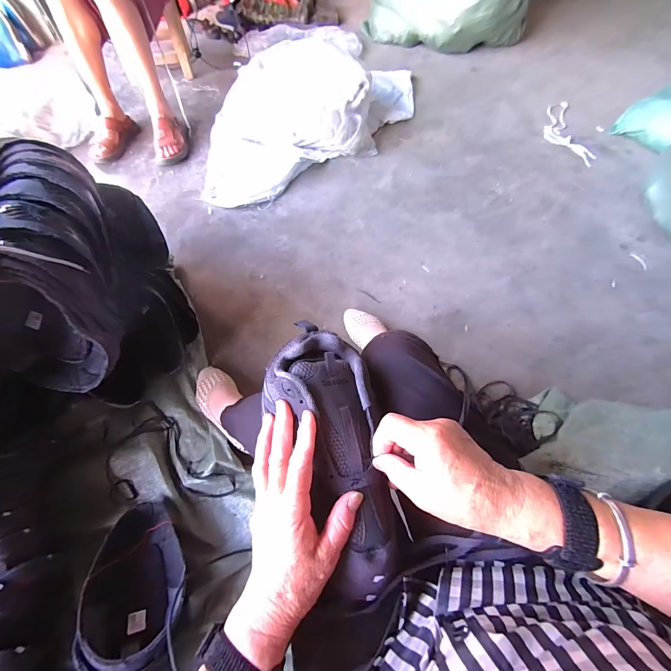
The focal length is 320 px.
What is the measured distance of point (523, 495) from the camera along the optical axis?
0.247 meters

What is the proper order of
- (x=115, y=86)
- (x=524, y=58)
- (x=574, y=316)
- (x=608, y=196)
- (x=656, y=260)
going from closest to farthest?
1. (x=574, y=316)
2. (x=656, y=260)
3. (x=608, y=196)
4. (x=115, y=86)
5. (x=524, y=58)

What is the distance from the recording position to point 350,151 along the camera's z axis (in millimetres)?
1191

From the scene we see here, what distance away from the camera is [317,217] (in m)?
1.049

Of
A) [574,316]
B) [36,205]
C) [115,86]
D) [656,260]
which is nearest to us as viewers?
[36,205]

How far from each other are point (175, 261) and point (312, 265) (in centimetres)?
41.3

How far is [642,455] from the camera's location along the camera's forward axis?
19.58 inches

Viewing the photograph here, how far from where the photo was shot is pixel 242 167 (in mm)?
1139

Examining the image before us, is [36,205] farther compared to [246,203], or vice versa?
[246,203]

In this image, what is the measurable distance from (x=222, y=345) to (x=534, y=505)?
30.03 inches

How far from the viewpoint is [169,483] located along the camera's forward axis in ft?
2.188

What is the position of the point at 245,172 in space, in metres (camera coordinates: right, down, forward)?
(-0.323, -0.581, 1.125)

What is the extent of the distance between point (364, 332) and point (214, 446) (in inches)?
17.04

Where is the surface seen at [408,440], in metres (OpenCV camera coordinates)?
(0.062, 0.089, 0.277)

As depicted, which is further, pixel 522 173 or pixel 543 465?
pixel 522 173

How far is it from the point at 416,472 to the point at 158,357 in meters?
0.705

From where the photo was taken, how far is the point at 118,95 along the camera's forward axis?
139.3 cm

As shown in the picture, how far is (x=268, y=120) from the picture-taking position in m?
1.194

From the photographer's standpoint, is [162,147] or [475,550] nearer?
[475,550]

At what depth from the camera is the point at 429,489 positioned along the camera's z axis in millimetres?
262

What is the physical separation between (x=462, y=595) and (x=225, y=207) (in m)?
1.138

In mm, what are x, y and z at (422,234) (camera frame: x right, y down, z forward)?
(280, -327, 1044)

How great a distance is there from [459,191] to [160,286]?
3.344 feet
